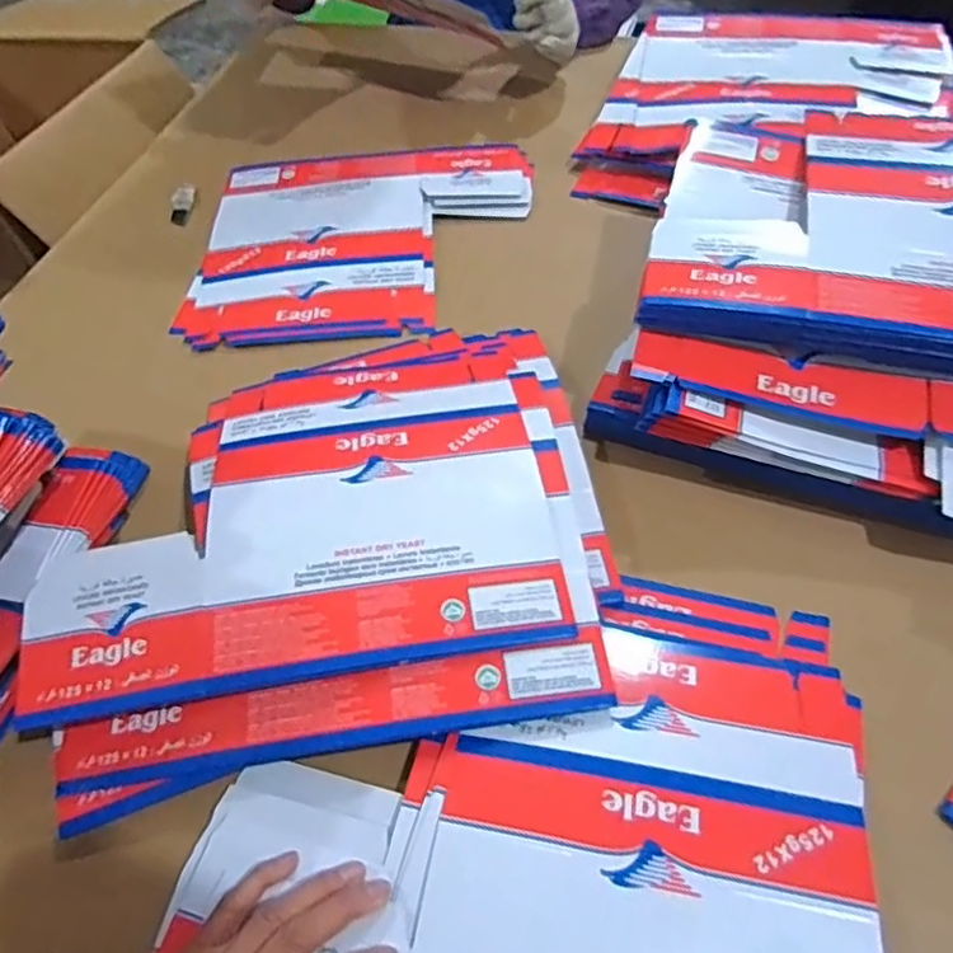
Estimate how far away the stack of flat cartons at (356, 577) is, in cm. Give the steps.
Edges: (15, 692), (609, 546)
Actual size: about 45.0 cm
Size in pixels = sqrt((609 - 15)^2 + (692 - 546)^2) = 612 px
Focal length: about 730 px
Distance from the camera = focal length * actual size / size in pixels = 730 * 45.0 / 612 = 53.7 cm
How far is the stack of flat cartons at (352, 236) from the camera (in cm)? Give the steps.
Edges: (207, 241), (529, 213)
Actual size: about 34.7 cm
Size in pixels = sqrt((529 - 207)^2 + (241 - 213)^2) = 323 px
Distance from the camera = focal length * actual size / size in pixels = 730 * 34.7 / 323 = 78.4 cm
